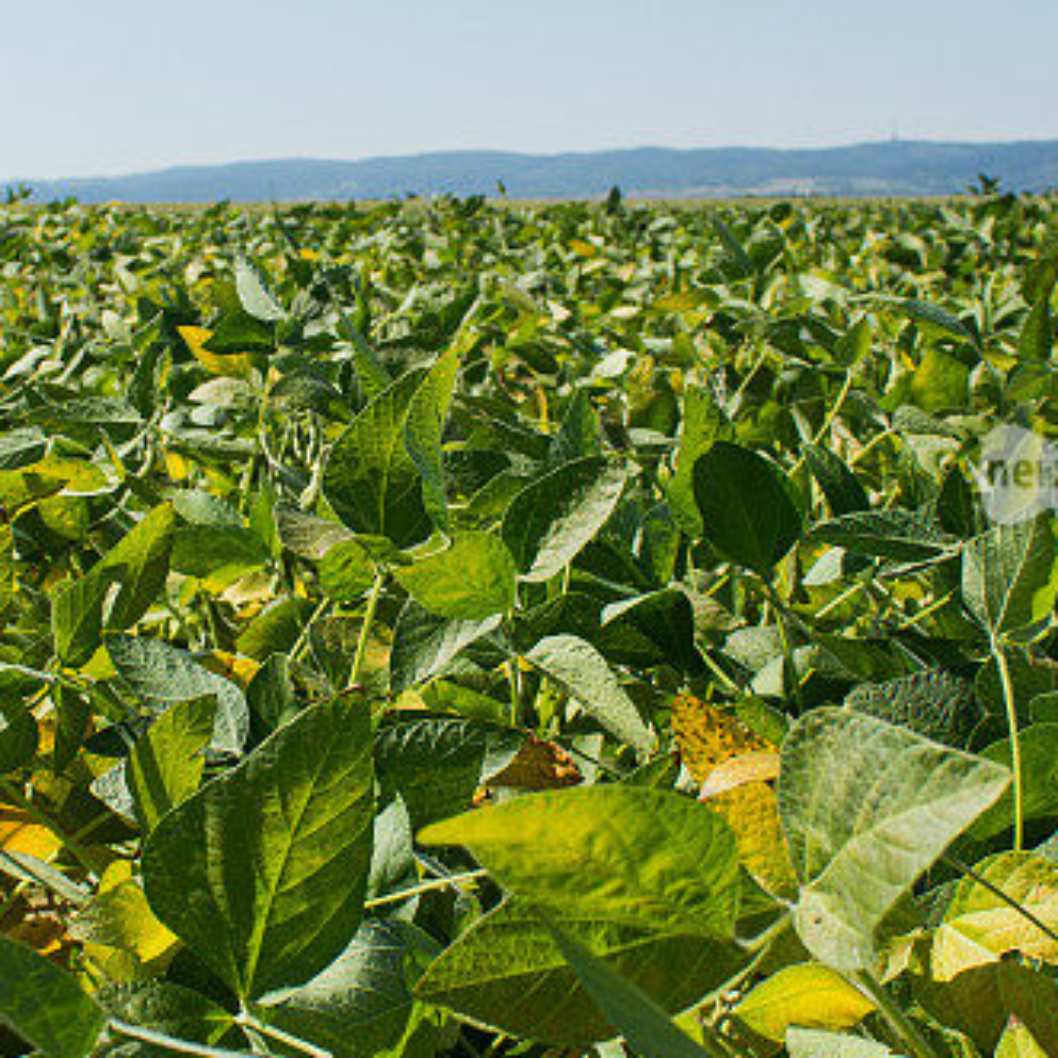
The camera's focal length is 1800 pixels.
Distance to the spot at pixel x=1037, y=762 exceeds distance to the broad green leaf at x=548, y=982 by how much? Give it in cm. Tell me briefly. Around 13.2 centimetres, I think.
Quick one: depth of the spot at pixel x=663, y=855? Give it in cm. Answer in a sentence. That's 49.0 centimetres.
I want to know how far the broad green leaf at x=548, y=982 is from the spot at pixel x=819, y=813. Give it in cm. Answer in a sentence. It comes to 10.7 centimetres.
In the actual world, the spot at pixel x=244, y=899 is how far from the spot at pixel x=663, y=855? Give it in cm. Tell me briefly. Best guess: 12.9 centimetres.
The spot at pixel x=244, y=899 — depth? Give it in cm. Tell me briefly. Depth: 53.6 centimetres.
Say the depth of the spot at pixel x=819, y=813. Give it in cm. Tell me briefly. 49.4 centimetres or so.
